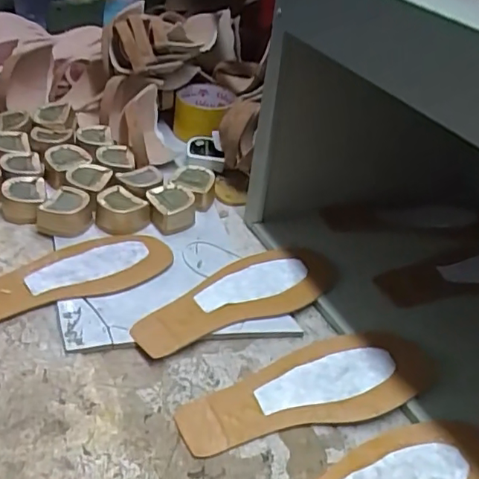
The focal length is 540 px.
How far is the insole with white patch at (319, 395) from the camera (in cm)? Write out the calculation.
Endpoints: (175, 420), (430, 362)
Actual span ≈ 20.8 cm
Span in pixels = √((430 − 175)² + (420 − 362)²) = 262 px
Distance = focal length × actual span ÷ span in pixels = 540 × 20.8 ÷ 262 = 42.9 cm
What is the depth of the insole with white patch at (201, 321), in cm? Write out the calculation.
Endpoints: (129, 333), (329, 264)
Actual span ≈ 19.8 cm
Span in pixels = √((329 − 129)² + (333 − 264)²) = 212 px
Distance = focal length × actual span ÷ span in pixels = 540 × 19.8 ÷ 212 = 50.4 cm
